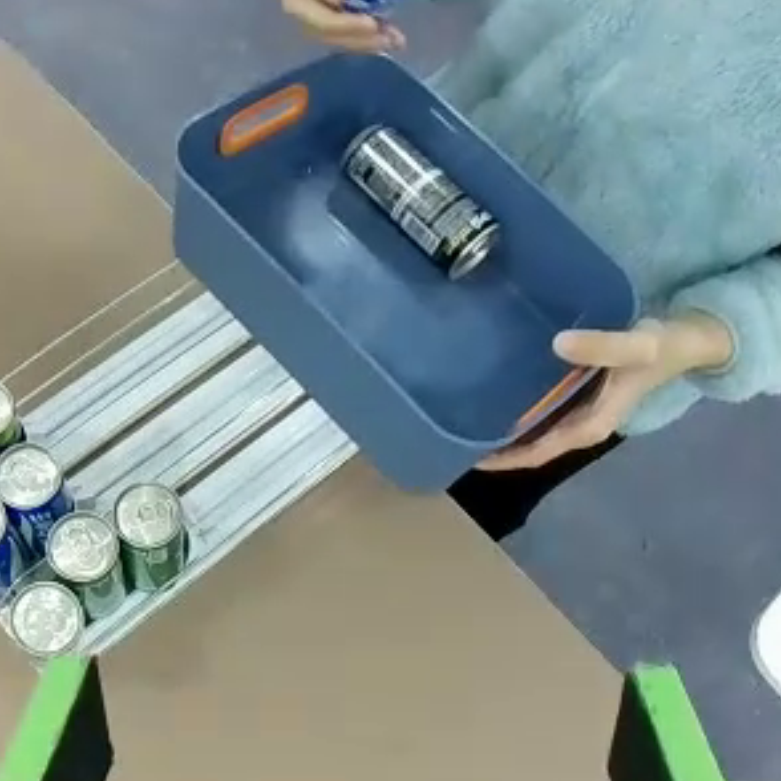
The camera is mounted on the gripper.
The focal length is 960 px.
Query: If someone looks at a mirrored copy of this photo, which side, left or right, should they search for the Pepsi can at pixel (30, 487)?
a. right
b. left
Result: a
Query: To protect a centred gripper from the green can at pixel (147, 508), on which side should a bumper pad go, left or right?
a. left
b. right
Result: a
